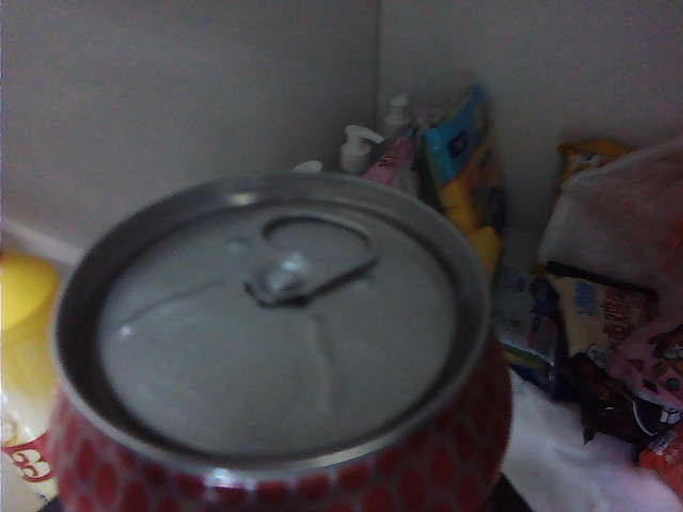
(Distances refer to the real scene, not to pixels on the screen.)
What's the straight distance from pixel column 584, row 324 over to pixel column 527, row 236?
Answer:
144 mm
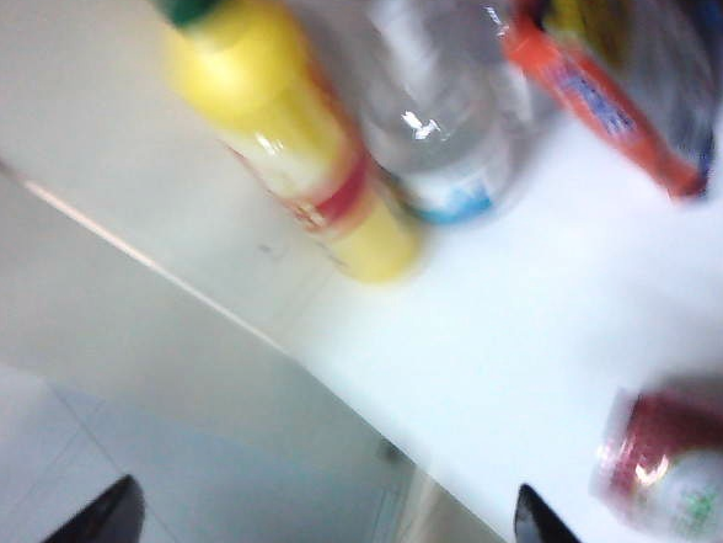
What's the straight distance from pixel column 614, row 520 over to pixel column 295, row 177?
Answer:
224 mm
